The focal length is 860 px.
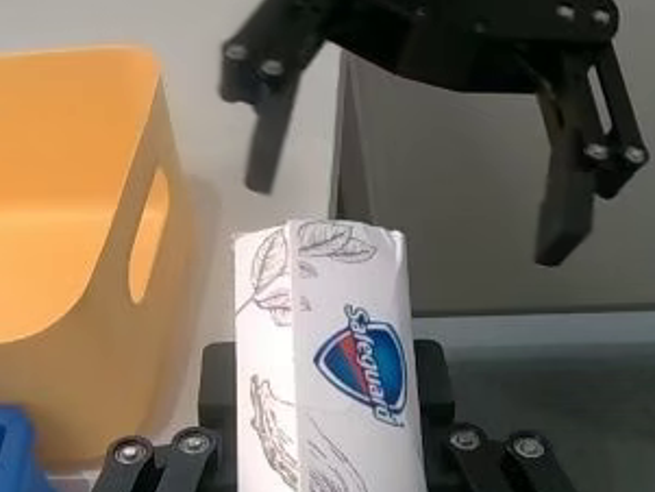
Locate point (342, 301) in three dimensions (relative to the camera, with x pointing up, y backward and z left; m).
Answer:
(-0.010, -0.154, -0.003)

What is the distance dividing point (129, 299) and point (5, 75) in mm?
182

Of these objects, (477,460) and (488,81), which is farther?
(488,81)

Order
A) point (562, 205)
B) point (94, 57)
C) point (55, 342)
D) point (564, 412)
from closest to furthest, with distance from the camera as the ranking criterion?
1. point (562, 205)
2. point (55, 342)
3. point (94, 57)
4. point (564, 412)

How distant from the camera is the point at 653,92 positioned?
896 millimetres

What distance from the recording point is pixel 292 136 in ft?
1.90

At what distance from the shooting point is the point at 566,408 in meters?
1.22

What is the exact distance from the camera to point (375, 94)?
89.5 centimetres

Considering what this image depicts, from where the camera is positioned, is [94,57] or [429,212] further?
[429,212]

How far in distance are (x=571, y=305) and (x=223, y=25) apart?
681 millimetres

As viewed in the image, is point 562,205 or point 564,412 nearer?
point 562,205

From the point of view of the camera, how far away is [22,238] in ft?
1.81

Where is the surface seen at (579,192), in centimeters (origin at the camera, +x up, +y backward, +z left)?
(1.3, -22.1, -6.4)

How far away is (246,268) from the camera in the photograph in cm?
16.0

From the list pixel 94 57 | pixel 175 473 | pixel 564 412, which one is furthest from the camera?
pixel 564 412

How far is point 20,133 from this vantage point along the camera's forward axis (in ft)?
1.69

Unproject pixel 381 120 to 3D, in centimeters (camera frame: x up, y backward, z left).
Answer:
(13.3, -92.1, -5.7)

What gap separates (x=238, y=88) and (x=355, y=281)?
0.08 metres

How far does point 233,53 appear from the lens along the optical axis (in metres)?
0.22

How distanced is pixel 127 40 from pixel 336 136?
216 millimetres

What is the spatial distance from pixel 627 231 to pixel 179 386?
0.74 m

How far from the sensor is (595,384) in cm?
124.7

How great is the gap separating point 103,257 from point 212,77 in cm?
30.5
